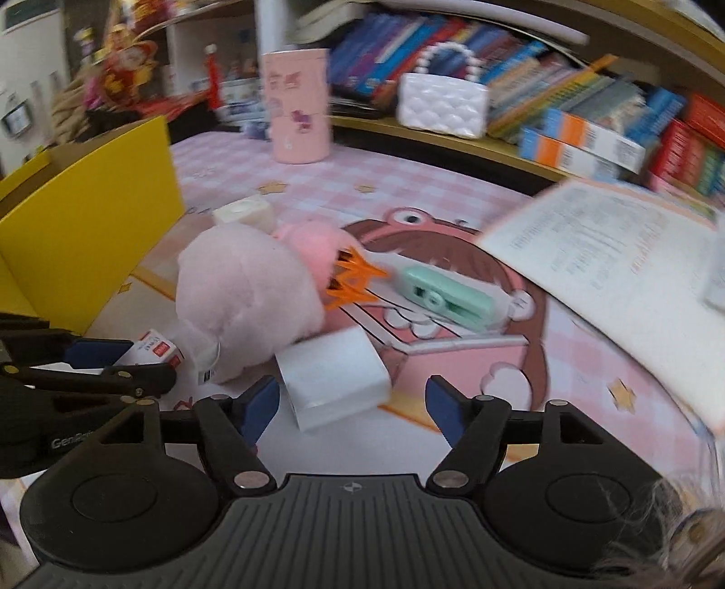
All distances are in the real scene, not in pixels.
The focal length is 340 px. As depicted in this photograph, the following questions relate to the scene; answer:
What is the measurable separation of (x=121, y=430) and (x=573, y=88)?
1.861 ft

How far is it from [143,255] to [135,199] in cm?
5.7

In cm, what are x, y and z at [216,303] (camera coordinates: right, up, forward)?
(-6.3, -0.1, 15.1)

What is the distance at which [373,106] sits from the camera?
498 millimetres

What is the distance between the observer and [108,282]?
0.240 m

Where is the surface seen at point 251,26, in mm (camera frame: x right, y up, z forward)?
(-290, 802, 711)

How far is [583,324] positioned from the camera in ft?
0.737

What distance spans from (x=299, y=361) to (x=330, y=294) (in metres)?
0.060

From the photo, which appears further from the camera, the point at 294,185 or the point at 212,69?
the point at 212,69

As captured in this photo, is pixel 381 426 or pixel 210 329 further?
pixel 381 426

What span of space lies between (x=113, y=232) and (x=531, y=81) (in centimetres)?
54.6

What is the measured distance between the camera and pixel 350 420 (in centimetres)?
17.6

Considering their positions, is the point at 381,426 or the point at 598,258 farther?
the point at 598,258

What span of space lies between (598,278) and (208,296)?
11.04 inches

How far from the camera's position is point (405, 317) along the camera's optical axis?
23.2 centimetres

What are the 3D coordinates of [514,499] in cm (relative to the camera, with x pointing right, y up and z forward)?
(2.9, -3.5, 4.8)

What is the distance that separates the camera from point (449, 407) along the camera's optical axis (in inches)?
4.09

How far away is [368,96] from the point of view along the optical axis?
19.70 inches

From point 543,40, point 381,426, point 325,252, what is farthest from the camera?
point 543,40

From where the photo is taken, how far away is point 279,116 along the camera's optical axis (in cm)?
40.1

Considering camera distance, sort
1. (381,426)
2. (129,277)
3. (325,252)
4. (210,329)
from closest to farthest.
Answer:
(210,329) → (381,426) → (325,252) → (129,277)

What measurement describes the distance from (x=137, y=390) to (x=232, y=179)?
342 millimetres

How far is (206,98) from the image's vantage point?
2.008 feet
